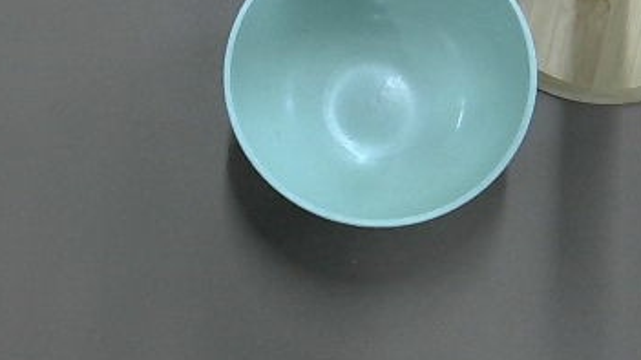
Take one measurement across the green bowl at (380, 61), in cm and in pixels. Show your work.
Actual size ≈ 13.3 cm
Opposite edges: (225, 76), (535, 76)
Size in pixels = 535 - 225 = 310 px
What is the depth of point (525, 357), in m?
0.391
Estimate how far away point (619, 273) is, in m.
0.394
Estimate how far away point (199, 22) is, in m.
0.434
